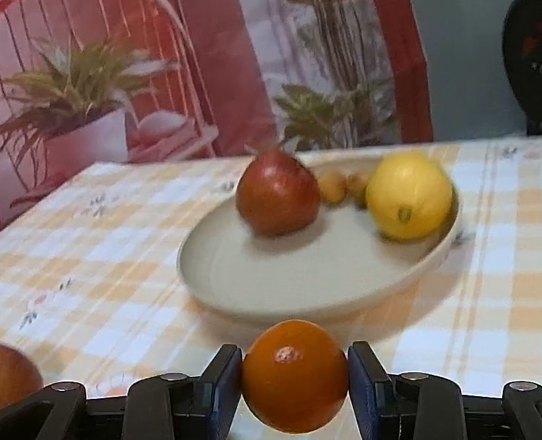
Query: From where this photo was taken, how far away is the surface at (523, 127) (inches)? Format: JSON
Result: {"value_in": 60.5}
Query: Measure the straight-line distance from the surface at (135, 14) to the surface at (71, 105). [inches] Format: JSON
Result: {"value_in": 7.1}
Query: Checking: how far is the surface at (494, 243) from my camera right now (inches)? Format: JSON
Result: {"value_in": 11.7}
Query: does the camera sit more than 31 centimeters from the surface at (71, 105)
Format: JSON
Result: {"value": true}
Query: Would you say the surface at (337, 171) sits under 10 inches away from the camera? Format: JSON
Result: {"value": false}
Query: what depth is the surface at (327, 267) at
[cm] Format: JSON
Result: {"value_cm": 32.4}
